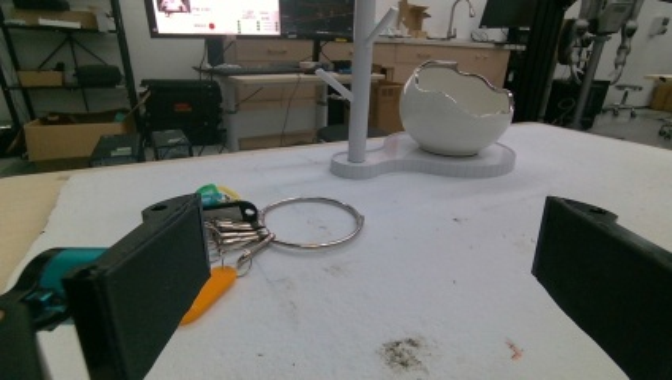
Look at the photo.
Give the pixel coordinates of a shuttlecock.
not in view
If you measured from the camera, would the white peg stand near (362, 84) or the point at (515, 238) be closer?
point at (515, 238)
